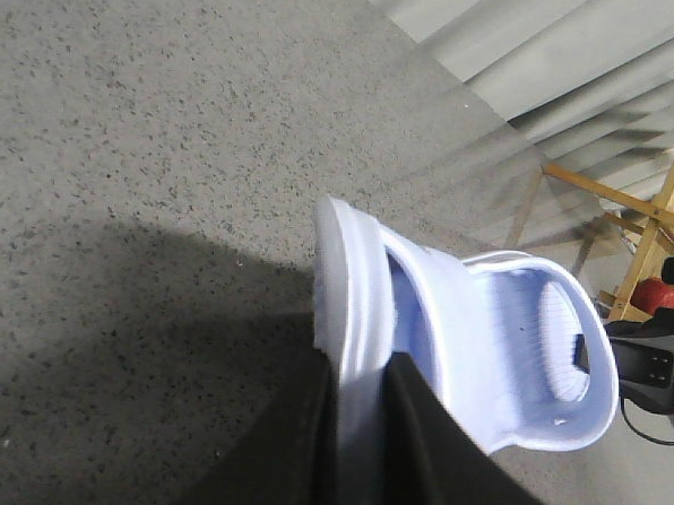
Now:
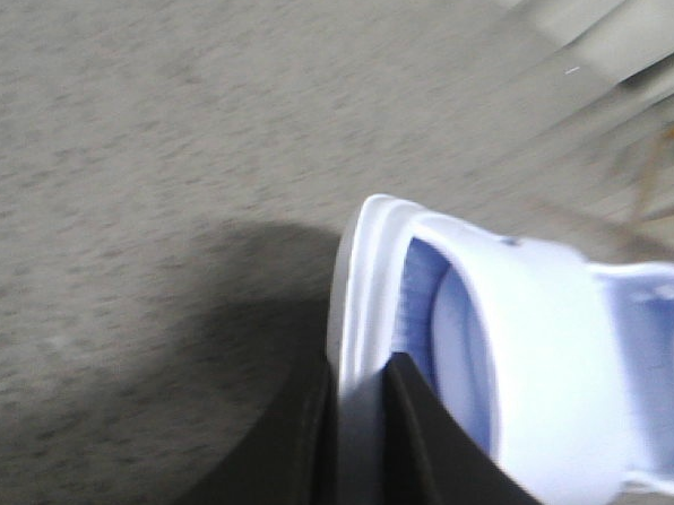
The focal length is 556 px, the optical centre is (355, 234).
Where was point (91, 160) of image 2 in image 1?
[18, 149]
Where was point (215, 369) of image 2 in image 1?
[119, 343]
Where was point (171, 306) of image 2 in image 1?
[83, 285]
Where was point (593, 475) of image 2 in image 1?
hidden
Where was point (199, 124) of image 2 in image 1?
[121, 124]
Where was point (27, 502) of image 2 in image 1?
out of view
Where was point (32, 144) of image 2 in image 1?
out of view
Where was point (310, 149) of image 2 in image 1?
[222, 156]
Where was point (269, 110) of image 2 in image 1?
[187, 117]
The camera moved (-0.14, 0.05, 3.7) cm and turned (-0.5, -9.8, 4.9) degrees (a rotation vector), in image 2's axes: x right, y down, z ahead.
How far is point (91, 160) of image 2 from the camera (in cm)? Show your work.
Same point in image 1: (18, 149)
Lens distortion: small
With the camera's turn undone = (18, 149) rotated by (0.5, 9.8, -4.9) degrees = (131, 174)
Disparity in x = 131 - 91 = 40 px
Pixels from centre = 131 - 355 = -224 px
Depth = (focal length · move right - pixels from centre · move ahead) / disparity = (556 · (-0.14) - (-224) · 3.7) / 40 = (-77.84 - (-828.8)) / 40 = 750.96 / 40 = 18.8 cm
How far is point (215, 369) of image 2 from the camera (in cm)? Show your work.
Same point in image 1: (119, 343)
Lens distortion: small
With the camera's turn undone = (119, 343) rotated by (0.5, 9.8, -4.9) degrees = (234, 347)
Disparity in y = 347 - 369 = -22 px
Pixels from centre = 347 - 234 = 113 px
Depth = (focal length · move down - pixels from centre · move ahead) / disparity = (556 · 0.05 - 113 · 3.7) / (-22) = (27.8 - 418.1) / (-22) = -390.3 / (-22) = 17.7 cm
